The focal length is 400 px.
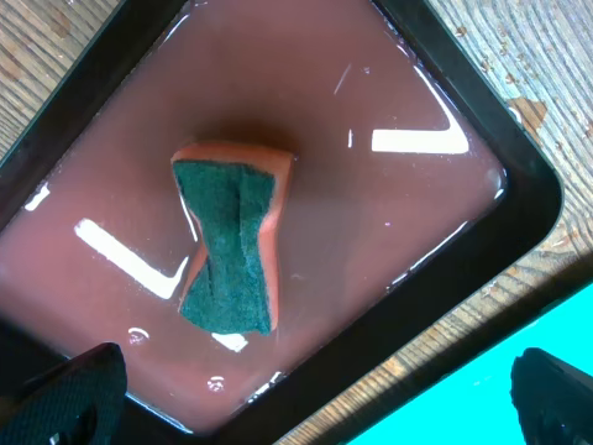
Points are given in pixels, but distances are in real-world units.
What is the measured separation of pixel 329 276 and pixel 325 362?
5.3 centimetres

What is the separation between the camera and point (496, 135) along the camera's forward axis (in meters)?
0.186

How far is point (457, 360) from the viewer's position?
254 mm

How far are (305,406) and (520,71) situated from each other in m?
0.209

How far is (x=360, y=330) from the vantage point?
22.9 centimetres

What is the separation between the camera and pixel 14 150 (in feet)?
0.555

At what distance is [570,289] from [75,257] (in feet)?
0.939

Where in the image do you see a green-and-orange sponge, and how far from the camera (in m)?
[232, 247], 0.190 m

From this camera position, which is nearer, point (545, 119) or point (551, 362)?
point (551, 362)

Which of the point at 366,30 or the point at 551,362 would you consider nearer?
the point at 551,362

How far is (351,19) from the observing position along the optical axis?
17.5cm

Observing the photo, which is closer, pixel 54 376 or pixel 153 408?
pixel 54 376

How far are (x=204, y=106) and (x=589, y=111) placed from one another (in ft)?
0.631

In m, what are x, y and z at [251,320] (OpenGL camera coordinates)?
(-0.023, -0.050, -0.206)

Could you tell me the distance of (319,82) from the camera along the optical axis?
0.610 feet

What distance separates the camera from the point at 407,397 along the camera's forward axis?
0.873 feet

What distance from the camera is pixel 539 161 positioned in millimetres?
166

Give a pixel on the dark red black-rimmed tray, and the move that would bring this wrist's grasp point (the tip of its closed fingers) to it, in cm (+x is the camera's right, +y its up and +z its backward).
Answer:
(466, 136), offset (7.9, 7.7, -9.9)

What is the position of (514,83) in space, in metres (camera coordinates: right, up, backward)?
(0.107, 0.068, -0.189)
